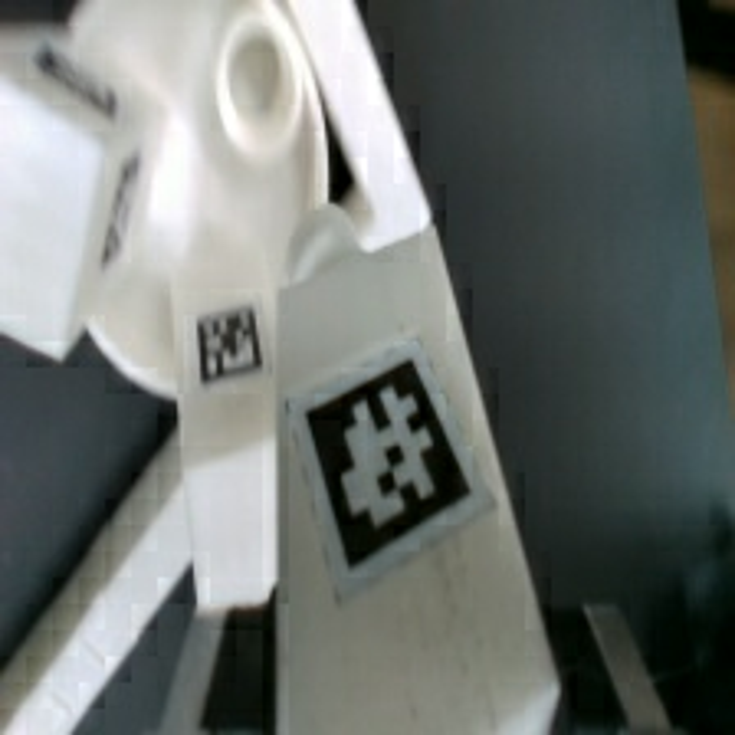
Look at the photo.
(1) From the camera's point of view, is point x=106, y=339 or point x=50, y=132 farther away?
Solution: point x=106, y=339
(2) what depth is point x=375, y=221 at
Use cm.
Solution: 22.7 centimetres
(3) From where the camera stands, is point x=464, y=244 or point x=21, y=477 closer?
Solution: point x=21, y=477
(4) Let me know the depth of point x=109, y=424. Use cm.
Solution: 24.0 centimetres
